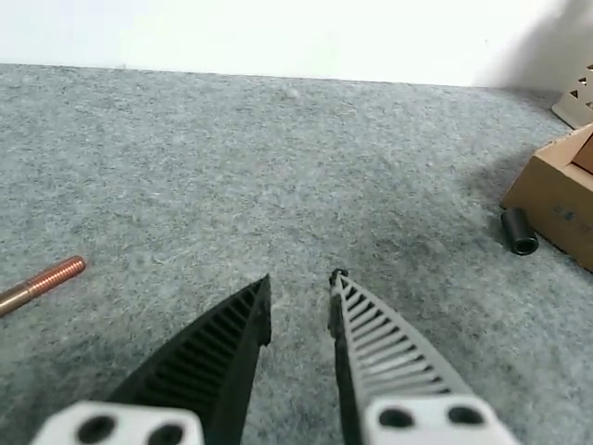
Could you figure out which of pixel (425, 285) and pixel (126, 427) is farther away?
(A) pixel (425, 285) (B) pixel (126, 427)
Answer:
(A) pixel (425, 285)
Could you figure out which of pixel (576, 186) and pixel (53, 356) is farther away?
(A) pixel (576, 186) (B) pixel (53, 356)
Answer:
(A) pixel (576, 186)
Could you figure out which of pixel (509, 346) and pixel (339, 182) is farther away?
(A) pixel (339, 182) (B) pixel (509, 346)
Answer:
(A) pixel (339, 182)
Tell me the distance from the viewpoint to pixel (435, 166).
(A) 36.6 cm (B) 68.9 cm
Answer:
(A) 36.6 cm
